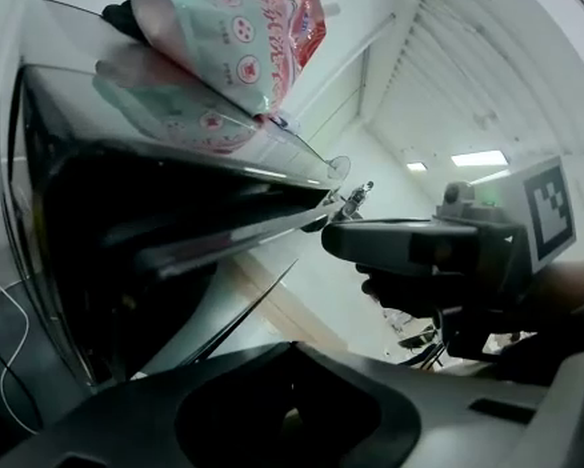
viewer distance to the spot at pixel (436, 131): 277.7 cm
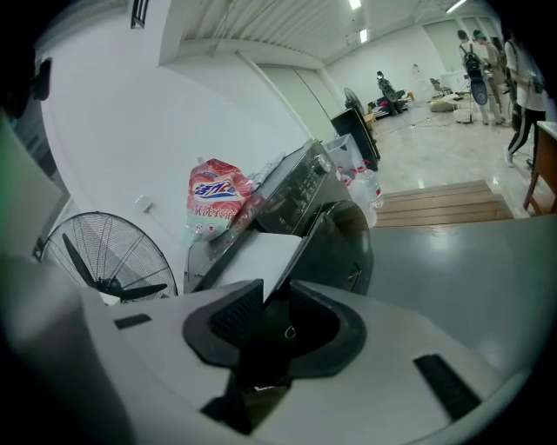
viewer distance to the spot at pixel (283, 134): 143.2 cm
